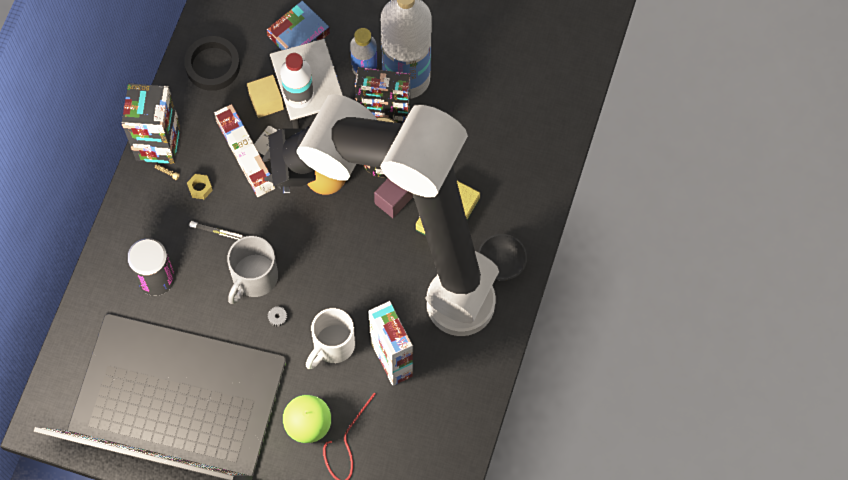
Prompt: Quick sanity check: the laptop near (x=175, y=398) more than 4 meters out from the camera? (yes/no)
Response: no

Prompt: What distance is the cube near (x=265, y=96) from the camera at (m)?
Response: 3.14 meters

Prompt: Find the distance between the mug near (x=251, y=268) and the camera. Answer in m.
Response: 3.07 meters

